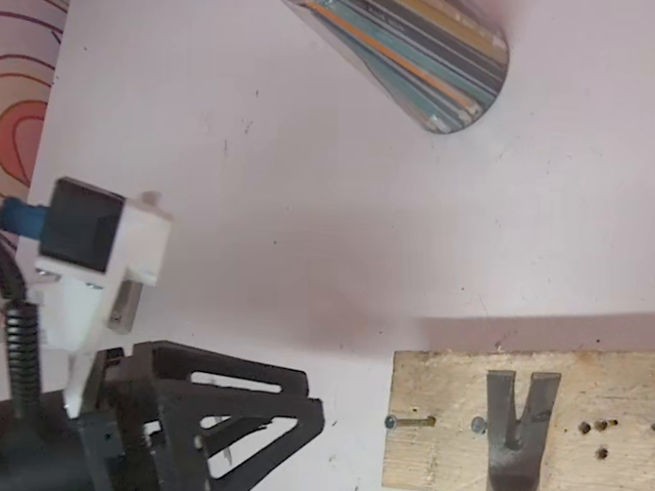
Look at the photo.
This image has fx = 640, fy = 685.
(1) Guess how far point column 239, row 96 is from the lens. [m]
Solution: around 0.644m
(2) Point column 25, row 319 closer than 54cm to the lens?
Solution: yes
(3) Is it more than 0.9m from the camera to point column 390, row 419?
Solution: no
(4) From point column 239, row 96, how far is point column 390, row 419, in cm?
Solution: around 35.2cm
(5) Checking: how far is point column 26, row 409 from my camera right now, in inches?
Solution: around 12.8in
